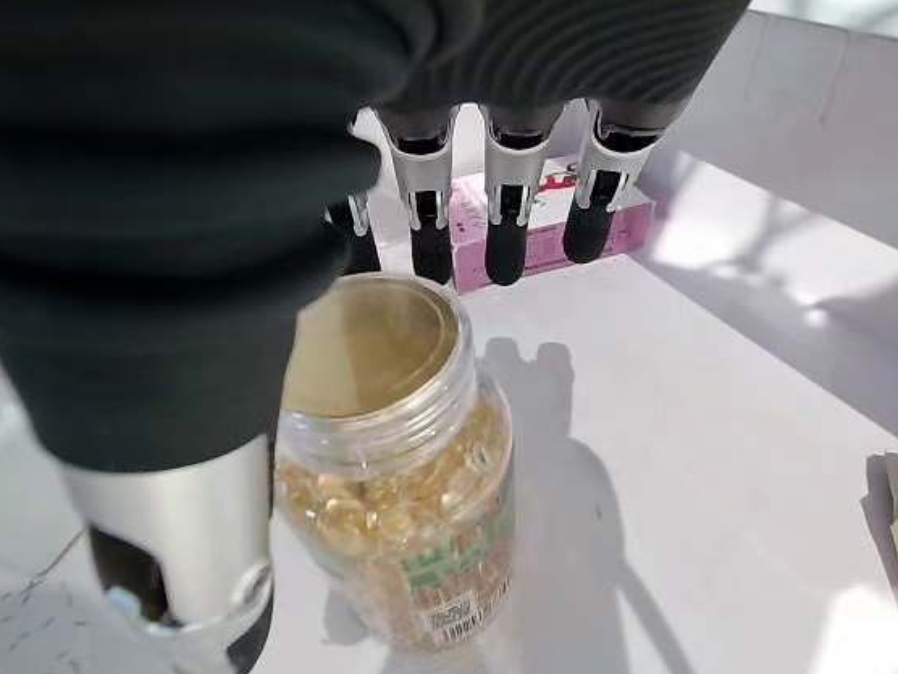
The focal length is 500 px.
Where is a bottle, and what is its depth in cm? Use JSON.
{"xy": [415, 535], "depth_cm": 10.1}
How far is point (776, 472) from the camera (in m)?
0.17
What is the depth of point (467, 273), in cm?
24.3
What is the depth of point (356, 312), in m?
0.11
